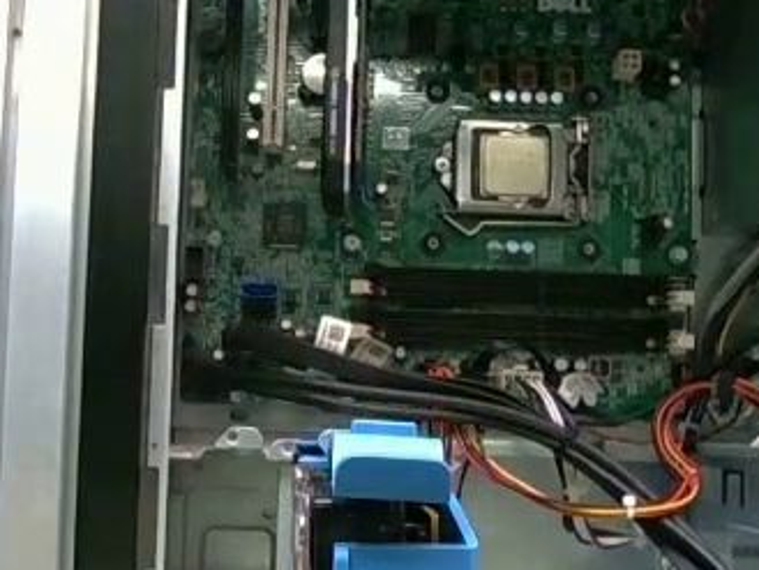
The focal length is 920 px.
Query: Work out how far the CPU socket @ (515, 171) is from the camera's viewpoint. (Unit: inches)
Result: 17.1 in
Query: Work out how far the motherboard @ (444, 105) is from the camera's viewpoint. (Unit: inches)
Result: 17.3 in
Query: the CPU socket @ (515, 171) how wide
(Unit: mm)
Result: 45 mm
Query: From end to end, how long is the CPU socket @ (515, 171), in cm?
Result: 6.4 cm
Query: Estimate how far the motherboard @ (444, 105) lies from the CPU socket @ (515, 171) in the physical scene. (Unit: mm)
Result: 48 mm
